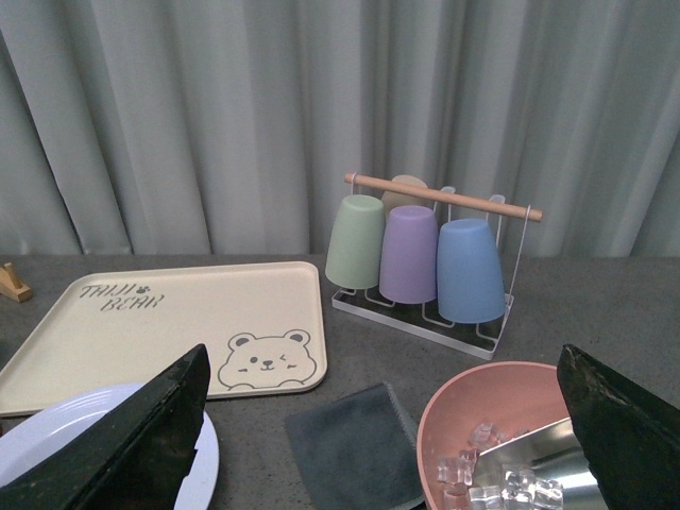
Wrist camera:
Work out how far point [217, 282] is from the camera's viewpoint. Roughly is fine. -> 27 inches
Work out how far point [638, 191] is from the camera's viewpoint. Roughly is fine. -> 26 inches
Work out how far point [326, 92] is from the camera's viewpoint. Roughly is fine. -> 25 inches
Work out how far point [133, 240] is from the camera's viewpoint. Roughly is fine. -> 30 inches
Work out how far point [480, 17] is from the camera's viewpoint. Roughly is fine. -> 23 inches
